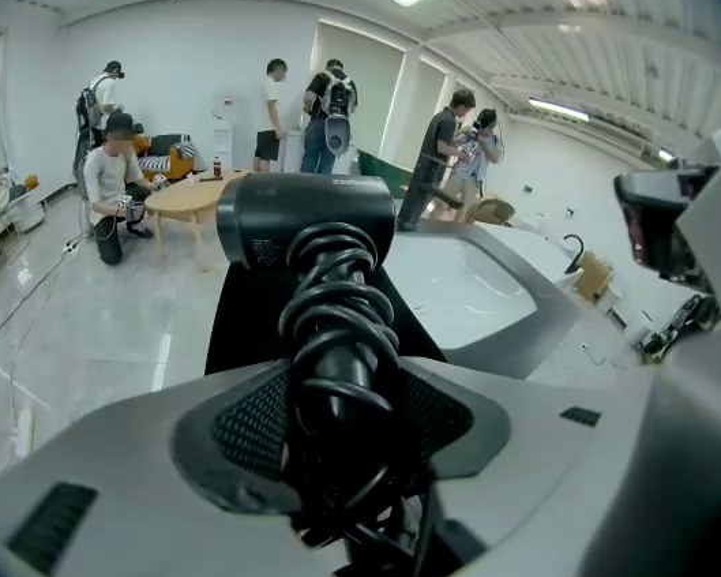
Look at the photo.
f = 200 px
distance from the spot at pixel x=166, y=152 to the spot at pixel x=207, y=227? Answer in metres.

1.93

What's the distance from my viewpoint to the wooden table? Answer in metres. Don't guess: give not visible if it isn't shown.

0.96

how far away is the spot at pixel x=271, y=148 from the camera in this shot
Answer in metres.

2.06

